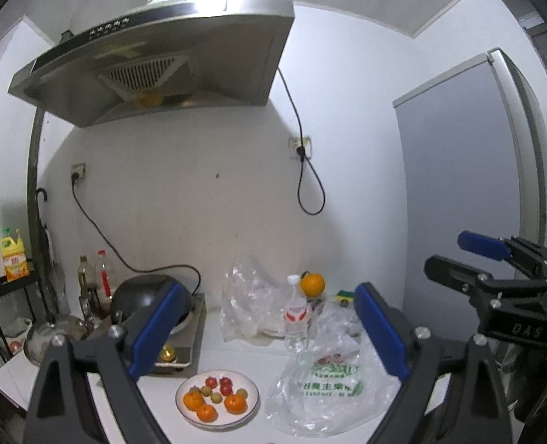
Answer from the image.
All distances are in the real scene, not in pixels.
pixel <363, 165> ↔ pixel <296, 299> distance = 678 mm
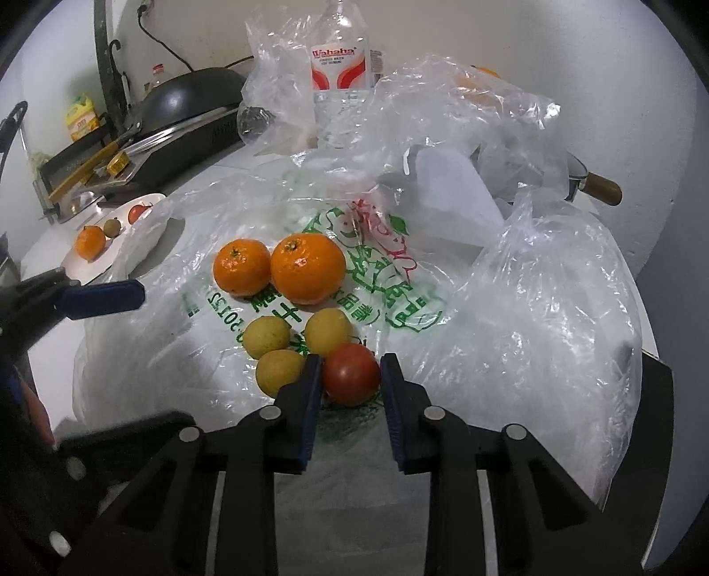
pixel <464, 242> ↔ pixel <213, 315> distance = 169 mm
